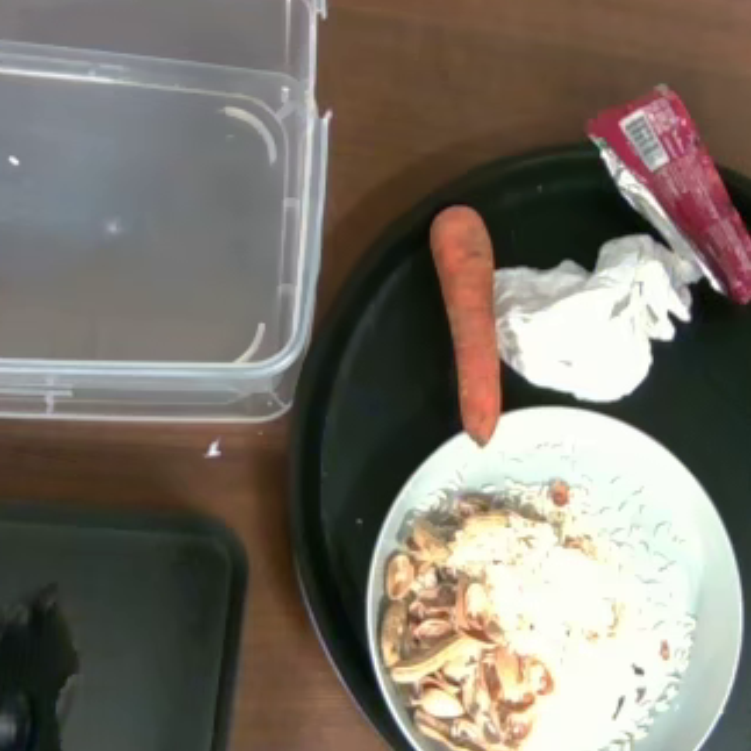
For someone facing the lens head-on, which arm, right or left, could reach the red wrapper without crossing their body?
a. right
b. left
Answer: b
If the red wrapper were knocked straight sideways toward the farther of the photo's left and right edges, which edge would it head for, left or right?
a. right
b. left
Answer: b
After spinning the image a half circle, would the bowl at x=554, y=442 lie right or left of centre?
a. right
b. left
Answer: b
